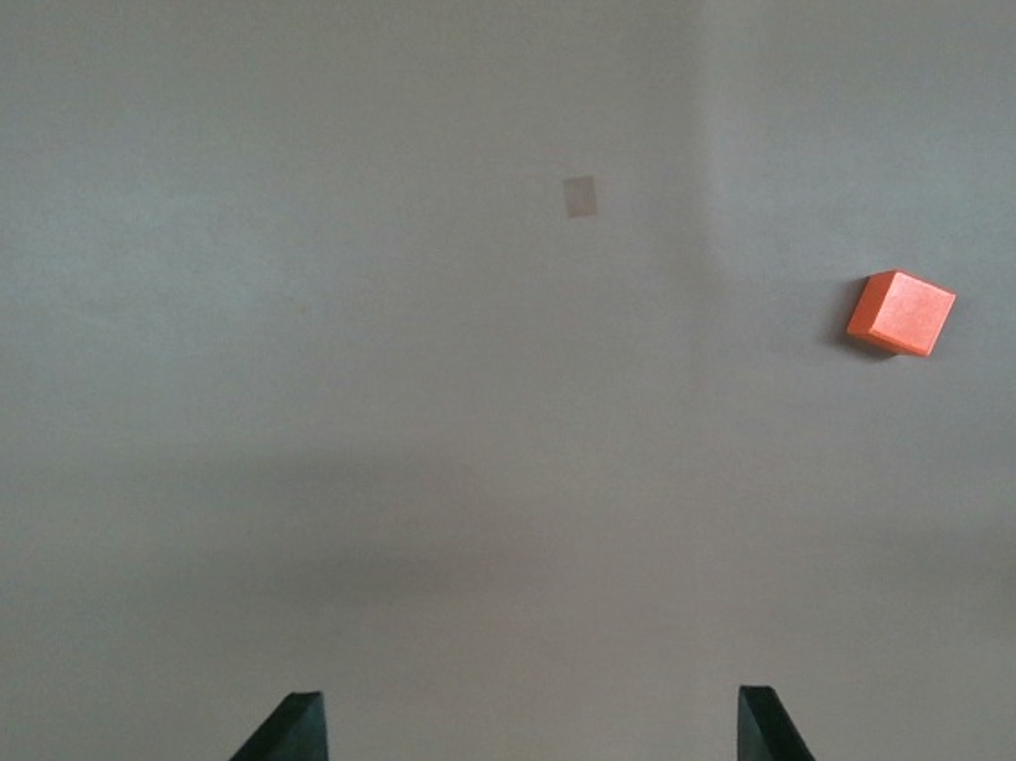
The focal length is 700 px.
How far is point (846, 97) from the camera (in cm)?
52.0
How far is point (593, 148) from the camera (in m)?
0.527
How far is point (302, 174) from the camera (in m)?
0.532
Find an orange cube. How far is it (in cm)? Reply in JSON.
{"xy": [903, 309], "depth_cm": 49.7}
